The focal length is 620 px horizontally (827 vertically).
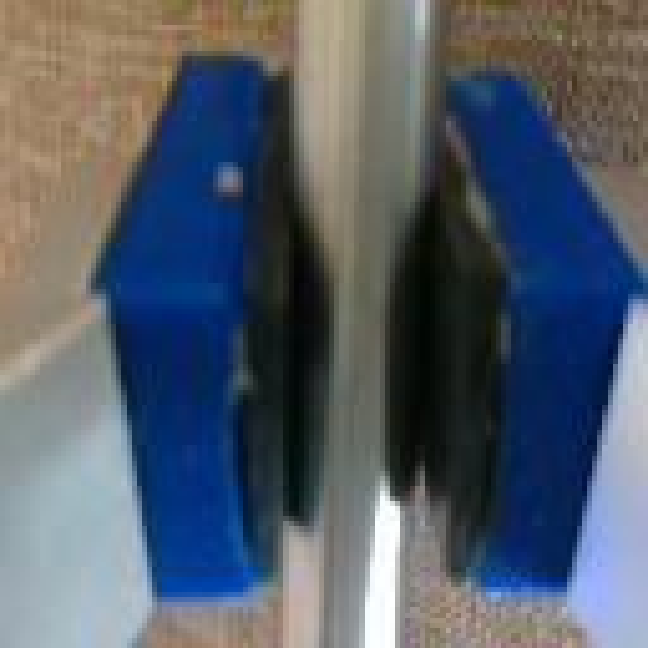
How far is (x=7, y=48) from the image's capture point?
30.5 centimetres

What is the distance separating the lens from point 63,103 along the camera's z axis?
29.9 centimetres

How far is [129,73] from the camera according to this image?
11.24 inches

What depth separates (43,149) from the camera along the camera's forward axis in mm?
306

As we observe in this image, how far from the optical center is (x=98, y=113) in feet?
0.963

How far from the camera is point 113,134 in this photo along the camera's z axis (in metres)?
0.293

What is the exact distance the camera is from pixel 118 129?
292mm

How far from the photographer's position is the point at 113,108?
29.1 cm
